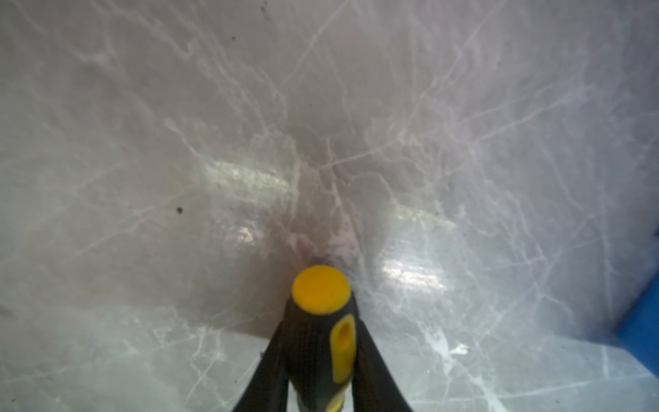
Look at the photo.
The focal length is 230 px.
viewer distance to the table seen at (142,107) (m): 0.07
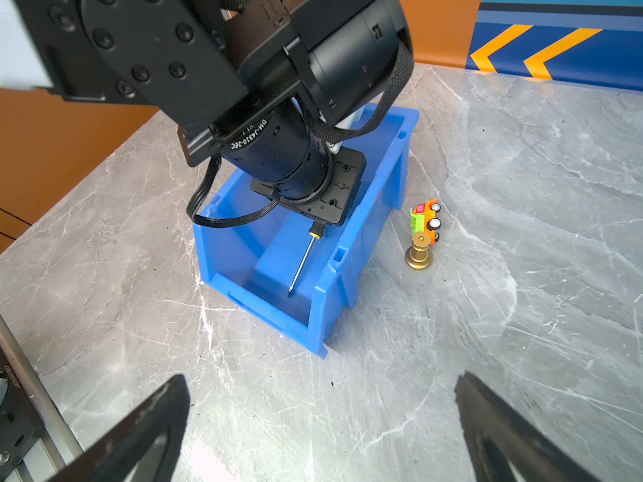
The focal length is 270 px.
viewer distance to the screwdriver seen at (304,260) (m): 0.34
